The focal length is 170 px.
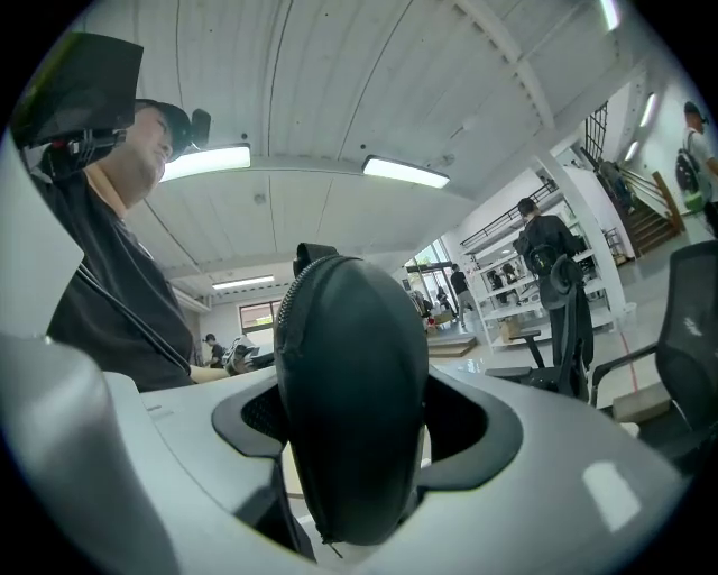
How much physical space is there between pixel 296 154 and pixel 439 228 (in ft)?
12.110

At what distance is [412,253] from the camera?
476.4cm

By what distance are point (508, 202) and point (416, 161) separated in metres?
7.209

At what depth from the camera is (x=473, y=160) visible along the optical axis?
1.919 metres

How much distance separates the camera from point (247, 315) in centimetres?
448.5

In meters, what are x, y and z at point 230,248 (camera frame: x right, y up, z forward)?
(-2.194, 0.598, 2.423)

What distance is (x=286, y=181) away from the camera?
167.6 centimetres

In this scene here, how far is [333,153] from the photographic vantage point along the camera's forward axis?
4.987ft

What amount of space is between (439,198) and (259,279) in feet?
12.299

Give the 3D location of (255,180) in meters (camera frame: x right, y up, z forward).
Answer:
(-1.146, 1.134, 1.502)

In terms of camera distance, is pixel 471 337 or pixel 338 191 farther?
pixel 471 337

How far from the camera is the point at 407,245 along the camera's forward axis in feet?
14.466

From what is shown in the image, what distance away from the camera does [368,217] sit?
112.30 inches

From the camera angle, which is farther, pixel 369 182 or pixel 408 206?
pixel 408 206

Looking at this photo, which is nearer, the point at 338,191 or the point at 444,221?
the point at 338,191

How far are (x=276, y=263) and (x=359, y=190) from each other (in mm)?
2006

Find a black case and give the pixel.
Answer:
[347, 393]

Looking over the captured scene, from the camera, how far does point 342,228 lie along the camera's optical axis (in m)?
2.968
